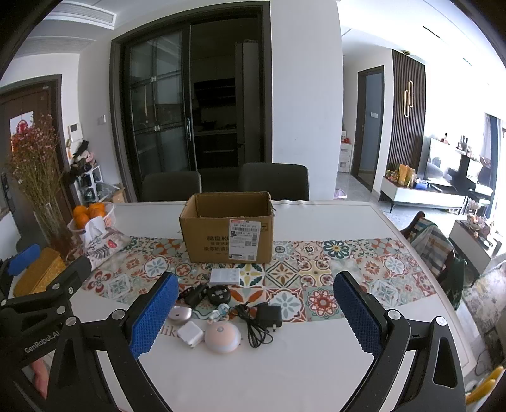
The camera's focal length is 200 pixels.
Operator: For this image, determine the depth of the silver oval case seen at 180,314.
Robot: 36.0 cm from the camera.
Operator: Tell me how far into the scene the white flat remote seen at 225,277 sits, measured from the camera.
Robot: The white flat remote seen at 225,277 sits about 47.4 cm away.
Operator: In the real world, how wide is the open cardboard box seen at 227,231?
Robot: Around 22.9 cm across.
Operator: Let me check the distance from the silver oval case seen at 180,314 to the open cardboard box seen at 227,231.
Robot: Estimated: 22.5 cm.
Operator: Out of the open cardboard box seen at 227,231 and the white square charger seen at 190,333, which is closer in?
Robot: That's the white square charger.
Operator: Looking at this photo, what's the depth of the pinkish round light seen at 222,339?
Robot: Close to 31.3 cm.
